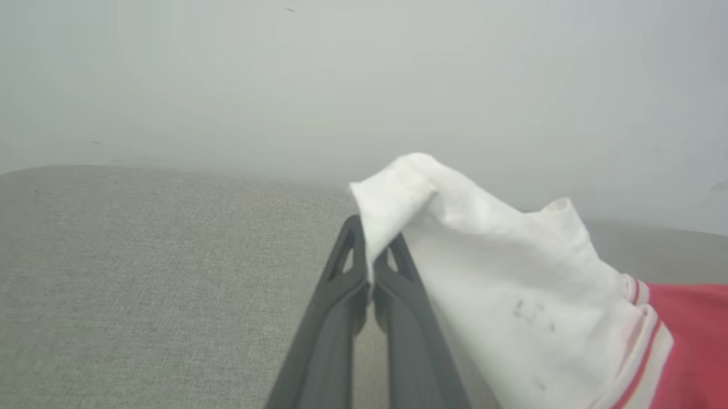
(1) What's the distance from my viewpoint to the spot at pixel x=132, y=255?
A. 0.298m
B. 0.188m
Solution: A
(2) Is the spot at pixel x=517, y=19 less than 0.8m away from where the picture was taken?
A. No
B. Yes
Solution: B
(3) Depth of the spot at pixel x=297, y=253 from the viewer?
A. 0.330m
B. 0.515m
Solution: A
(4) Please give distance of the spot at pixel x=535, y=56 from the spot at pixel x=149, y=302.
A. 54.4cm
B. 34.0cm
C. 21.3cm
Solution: A
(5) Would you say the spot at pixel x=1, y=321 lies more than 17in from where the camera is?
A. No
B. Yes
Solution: A
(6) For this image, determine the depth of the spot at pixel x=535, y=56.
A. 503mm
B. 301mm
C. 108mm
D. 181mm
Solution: A
